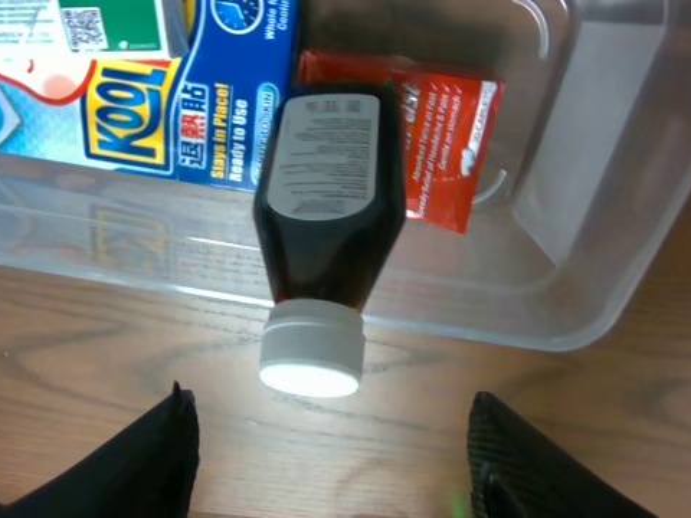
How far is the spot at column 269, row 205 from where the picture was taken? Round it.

15 cm.

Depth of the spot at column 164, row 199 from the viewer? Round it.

22 cm.

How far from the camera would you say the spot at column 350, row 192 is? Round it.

15 cm.

